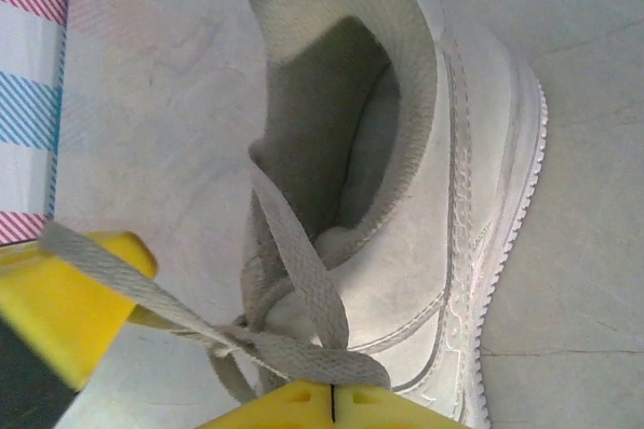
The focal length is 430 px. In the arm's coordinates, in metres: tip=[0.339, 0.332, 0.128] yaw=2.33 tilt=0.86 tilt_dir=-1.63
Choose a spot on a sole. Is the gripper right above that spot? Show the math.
Sole: pixel (531, 134)
Where the gripper would land: (498, 344)
Gap right in the picture ≈ 0.023 m
Gap up in the picture ≈ 0.083 m
Picture right, in the arm's axes = (cos(yaw), sin(yaw)) = (cos(2.33), sin(2.33)) = (-0.688, 0.725)
Picture up, in the arm's axes = (-sin(yaw), cos(yaw)) = (-0.725, -0.688)
Move = gap right × picture right + gap up × picture up = 0.023 × (-0.688, 0.725) + 0.083 × (-0.725, -0.688) = (-0.076, -0.040) m
New position = tip + move = (0.339, 0.332) + (-0.076, -0.040) = (0.263, 0.292) m
Distance to move = √((-0.076)² + (-0.040)²) = 0.086 m
Lined up (within 0.02 m)? 0.086 ≥ 0.02, so no
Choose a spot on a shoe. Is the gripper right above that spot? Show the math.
Shoe: pixel (428, 142)
Where the gripper would land: (498, 344)
Gap right in the picture ≈ 0.016 m (as if seen from straight overhead; perspective puts the point's pixel left of the landing spot)
Gap up in the picture ≈ 0.061 m
Picture right, in the arm's axes = (cos(yaw), sin(yaw)) = (cos(2.33), sin(2.33)) = (-0.688, 0.725)
Picture up, in the arm's axes = (-sin(yaw), cos(yaw)) = (-0.725, -0.688)
Move = gap right × picture right + gap up × picture up = 0.016 × (-0.688, 0.725) + 0.061 × (-0.725, -0.688) = (-0.055, -0.030) m
New position = tip + move = (0.339, 0.332) + (-0.055, -0.030) = (0.284, 0.302) m
Distance to move = √((-0.055)² + (-0.030)²) = 0.063 m
Lined up (within 0.02 m)? 0.063 ≥ 0.02, so no
